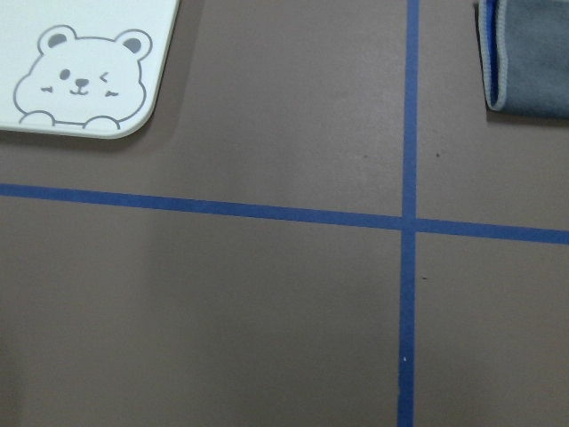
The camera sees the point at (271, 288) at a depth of 29.0 centimeters.
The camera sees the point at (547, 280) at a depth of 28.1 centimeters.
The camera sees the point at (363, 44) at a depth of 34.8 centimeters.
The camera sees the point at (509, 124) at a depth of 31.7 centimeters.
